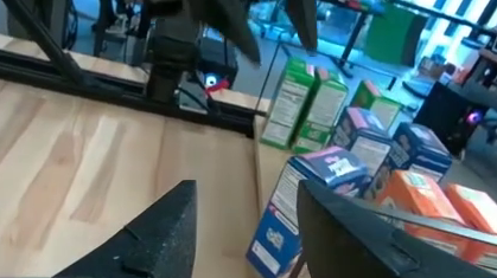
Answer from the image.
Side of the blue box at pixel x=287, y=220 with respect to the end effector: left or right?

Right

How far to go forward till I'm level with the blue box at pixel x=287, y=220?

18.8cm

